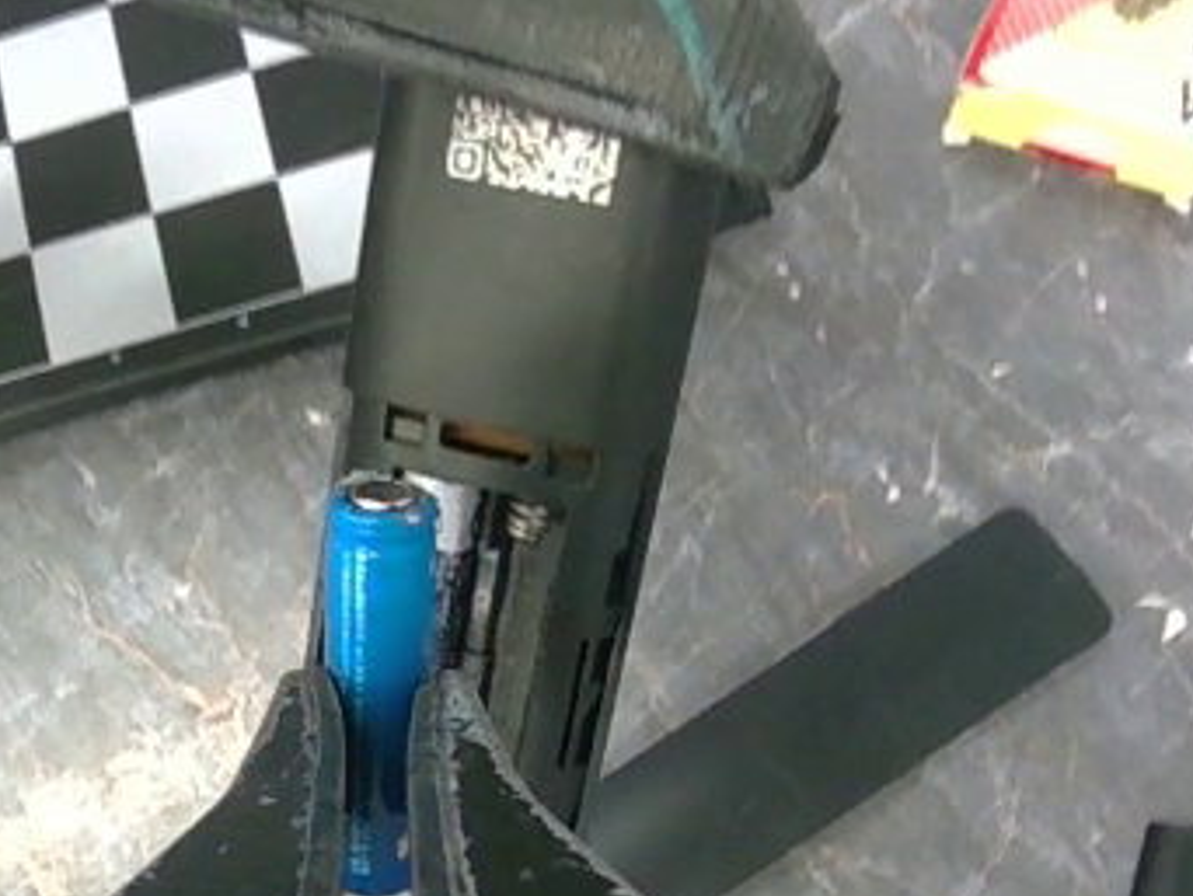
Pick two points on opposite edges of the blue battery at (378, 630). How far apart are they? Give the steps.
True size ≈ 3.9 cm
Opposite edges: (378, 479), (378, 894)
Size in pixels = 894 - 479 = 415 px
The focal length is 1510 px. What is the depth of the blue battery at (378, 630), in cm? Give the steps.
Depth = focal length * true size / size in pixels = 1510 * 3.9 / 415 = 14.2 cm
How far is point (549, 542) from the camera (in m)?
0.17
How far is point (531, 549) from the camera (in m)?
0.18
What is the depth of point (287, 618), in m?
0.40
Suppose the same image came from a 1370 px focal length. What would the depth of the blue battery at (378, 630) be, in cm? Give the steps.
Depth = focal length * true size / size in pixels = 1370 * 3.9 / 415 = 12.9 cm
